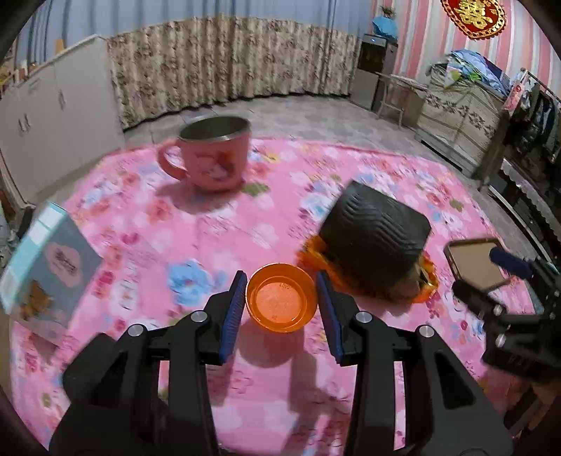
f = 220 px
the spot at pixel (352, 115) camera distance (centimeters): 200.2
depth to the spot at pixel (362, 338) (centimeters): 6.5
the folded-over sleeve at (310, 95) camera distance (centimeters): folded-over sleeve not found
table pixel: (217, 225)
